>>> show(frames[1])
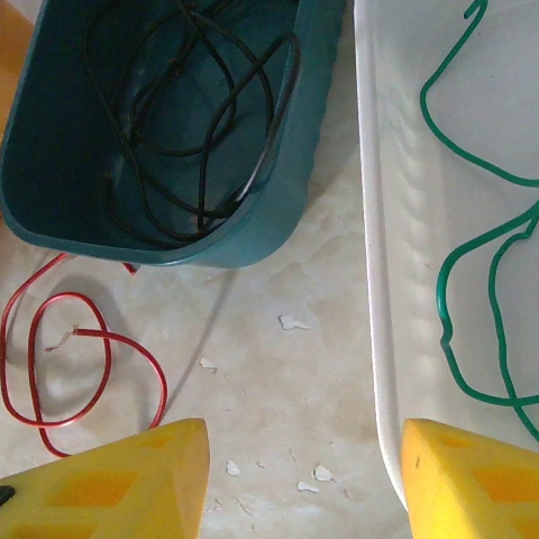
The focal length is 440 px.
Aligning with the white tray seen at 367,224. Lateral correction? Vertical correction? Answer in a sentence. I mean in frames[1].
Adjust 22 mm to the right and 23 mm up.
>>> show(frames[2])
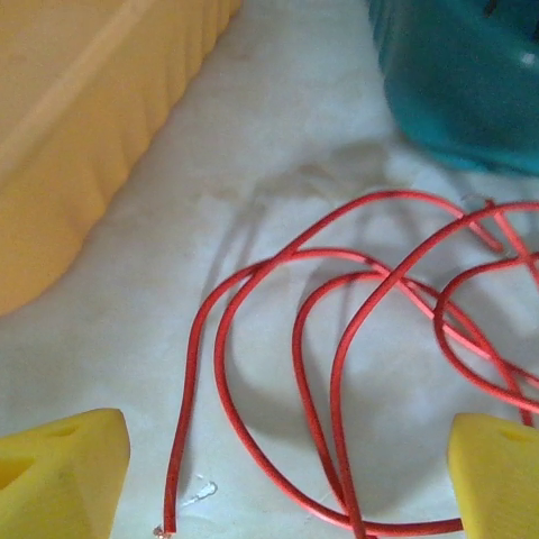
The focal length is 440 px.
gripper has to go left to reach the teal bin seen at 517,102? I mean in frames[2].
Nope.
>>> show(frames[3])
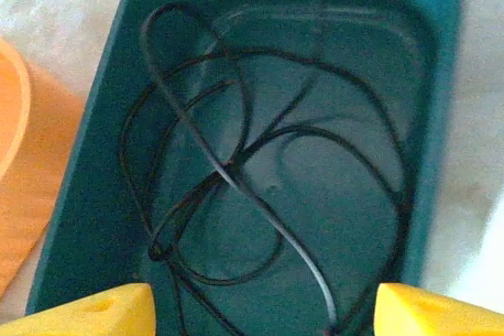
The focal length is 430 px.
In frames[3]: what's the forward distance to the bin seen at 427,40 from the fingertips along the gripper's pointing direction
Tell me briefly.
Roughly 144 mm ahead of the tips.
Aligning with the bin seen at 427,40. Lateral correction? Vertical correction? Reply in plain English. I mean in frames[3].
81 mm to the right and 25 mm up to line up with the bin seen at 427,40.
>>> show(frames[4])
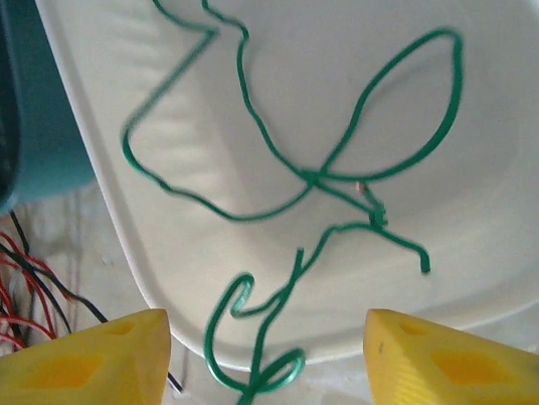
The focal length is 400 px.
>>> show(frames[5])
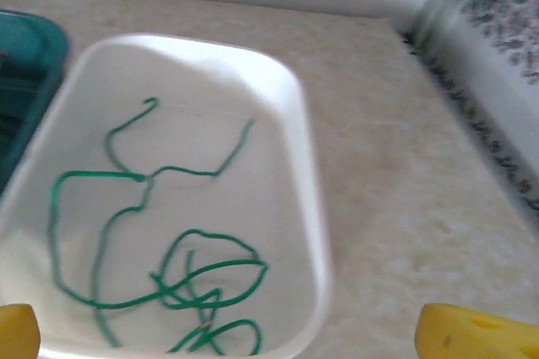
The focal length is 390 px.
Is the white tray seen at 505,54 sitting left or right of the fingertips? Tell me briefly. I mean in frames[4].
right
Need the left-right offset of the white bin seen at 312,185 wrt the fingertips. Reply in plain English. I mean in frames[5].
Roughly 51 mm to the right for the white bin seen at 312,185.
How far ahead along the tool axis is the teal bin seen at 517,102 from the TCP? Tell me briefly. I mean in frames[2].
Something like 77 mm.
